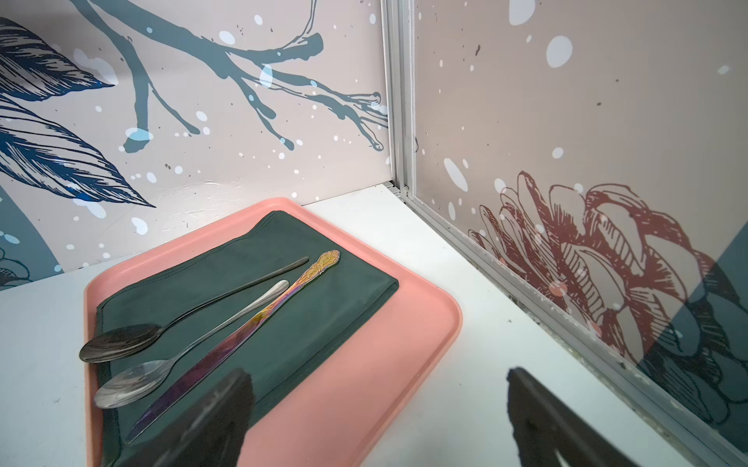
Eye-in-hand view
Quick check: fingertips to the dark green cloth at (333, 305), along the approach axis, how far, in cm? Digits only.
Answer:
14.1
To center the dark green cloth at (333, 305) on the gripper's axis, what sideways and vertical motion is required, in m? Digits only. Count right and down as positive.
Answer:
(-0.043, 0.092)
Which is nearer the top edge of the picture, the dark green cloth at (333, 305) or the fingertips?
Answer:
the dark green cloth at (333, 305)
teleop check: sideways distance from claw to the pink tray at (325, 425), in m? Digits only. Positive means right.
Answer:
-0.036
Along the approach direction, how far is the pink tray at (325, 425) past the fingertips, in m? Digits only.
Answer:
0.047
